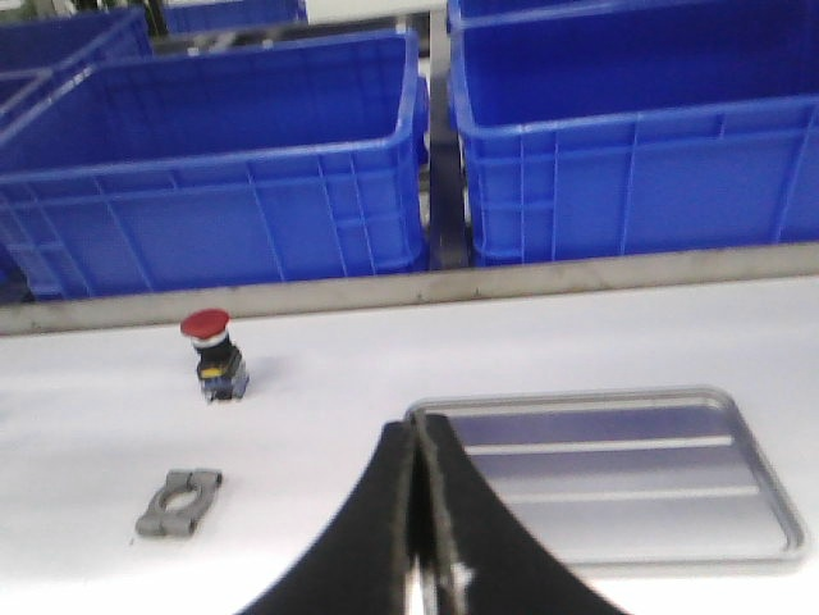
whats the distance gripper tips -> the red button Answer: Looks like 16.6 in.
